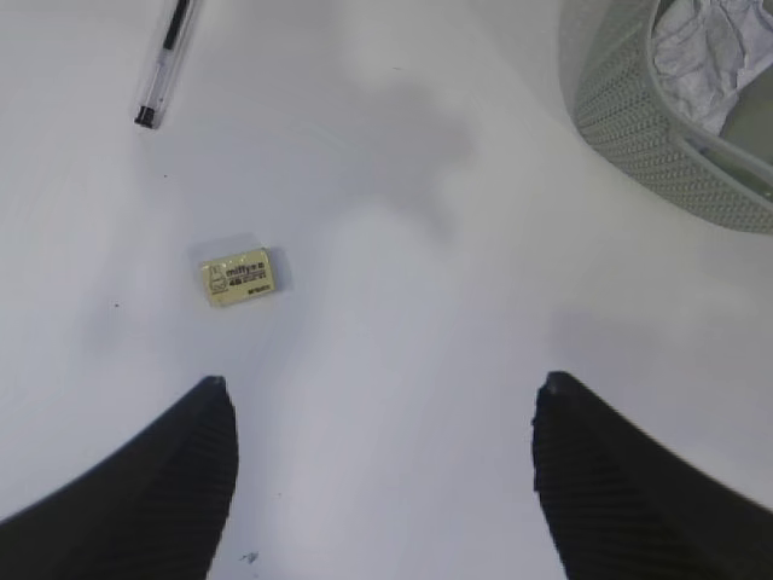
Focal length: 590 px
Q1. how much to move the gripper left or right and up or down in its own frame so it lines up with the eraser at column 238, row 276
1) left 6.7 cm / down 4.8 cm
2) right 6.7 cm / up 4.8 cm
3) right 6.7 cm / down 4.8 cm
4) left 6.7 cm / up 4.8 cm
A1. 1

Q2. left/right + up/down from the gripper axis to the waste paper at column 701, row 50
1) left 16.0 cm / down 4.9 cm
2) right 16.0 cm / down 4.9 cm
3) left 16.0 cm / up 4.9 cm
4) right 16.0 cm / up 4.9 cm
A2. 4

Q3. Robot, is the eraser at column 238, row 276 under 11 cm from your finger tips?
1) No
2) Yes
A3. 1

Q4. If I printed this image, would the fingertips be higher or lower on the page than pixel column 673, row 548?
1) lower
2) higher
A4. 2

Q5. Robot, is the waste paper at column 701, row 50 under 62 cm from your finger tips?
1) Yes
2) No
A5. 1

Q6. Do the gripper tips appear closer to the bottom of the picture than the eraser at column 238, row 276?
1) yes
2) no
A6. 1

